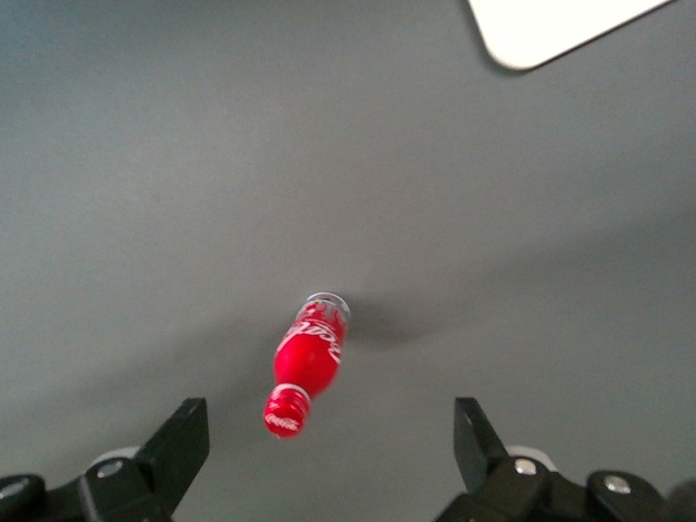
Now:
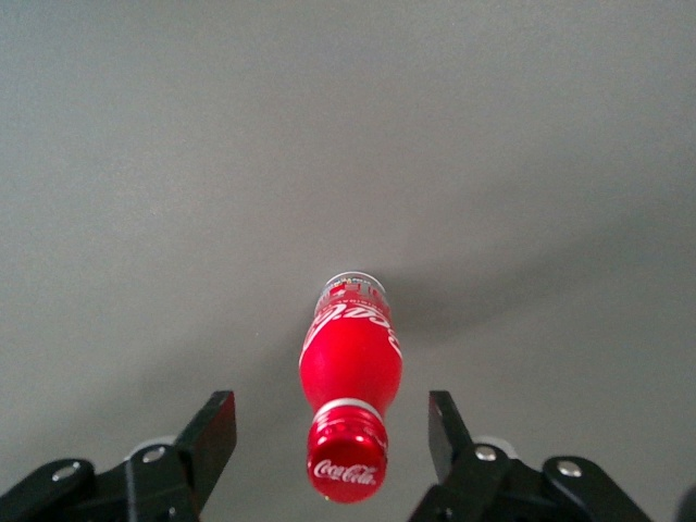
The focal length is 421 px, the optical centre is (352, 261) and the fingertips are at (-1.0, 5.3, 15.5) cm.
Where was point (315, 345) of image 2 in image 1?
[285, 349]
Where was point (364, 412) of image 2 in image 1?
[301, 394]
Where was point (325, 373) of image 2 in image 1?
[287, 368]
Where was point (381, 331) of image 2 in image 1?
[326, 344]
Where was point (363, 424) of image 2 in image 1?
[298, 400]
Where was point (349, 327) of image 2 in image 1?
[306, 341]
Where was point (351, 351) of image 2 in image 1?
[305, 357]
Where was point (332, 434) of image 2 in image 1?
[280, 403]
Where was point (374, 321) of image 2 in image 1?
[323, 337]
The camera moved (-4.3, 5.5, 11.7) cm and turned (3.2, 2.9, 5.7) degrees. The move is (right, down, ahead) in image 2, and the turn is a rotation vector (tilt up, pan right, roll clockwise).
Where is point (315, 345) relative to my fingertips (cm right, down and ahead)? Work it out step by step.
Match in image 1: (285, 349)
Lens distortion: small
Corrected for the turn = (285, 349) rotated by (-3.2, -2.9, -5.7) degrees = (272, 382)
Disparity in x = 272 - 315 = -43 px
Pixels from centre = 272 - 352 = -80 px
Depth = (focal length * move right - pixels from centre * move ahead) / disparity = (421 * (-4.3) - (-80) * 11.7) / (-43) = (-1810.3 - (-936)) / (-43) = -874.3 / (-43) = 20.3 cm
Right of the camera = (x - centre x) * depth / focal length = (315 - 352) * 20.3 / 421 = -1.8 cm
Down from the camera = (y - centre y) * depth / focal length = (345 - 261) * 20.3 / 421 = 4.1 cm
Offset = (right, down, depth) - fingertips = (-1.8, 4.1, 20.3) - (-1.0, 5.3, 15.5) = (-0.8, -1.2, 4.8) cm
Would the fingertips close on that exact spot? no
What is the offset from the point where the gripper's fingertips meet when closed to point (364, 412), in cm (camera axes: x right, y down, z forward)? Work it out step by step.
Match in image 1: (301, 394)
Lens distortion: small
Corrected for the turn = (301, 394) rotated by (-3.2, -2.9, -5.7) degrees = (293, 427)
Disparity in x = 293 - 364 = -71 px
Pixels from centre = 293 - 352 = -59 px
Depth = (focal length * move right - pixels from centre * move ahead) / disparity = (421 * (-4.3) - (-59) * 11.7) / (-71) = (-1810.3 - (-690.3)) / (-71) = -1120 / (-71) = 15.8 cm
Right of the camera = (x - centre x) * depth / focal length = (364 - 352) * 15.8 / 421 = 0.5 cm
Down from the camera = (y - centre y) * depth / focal length = (412 - 261) * 15.8 / 421 = 5.7 cm
Offset = (right, down, depth) - fingertips = (0.5, 5.7, 15.8) - (-1.0, 5.3, 15.5) = (1.5, 0.4, 0.3) cm
Would the fingertips close on that exact spot? yes
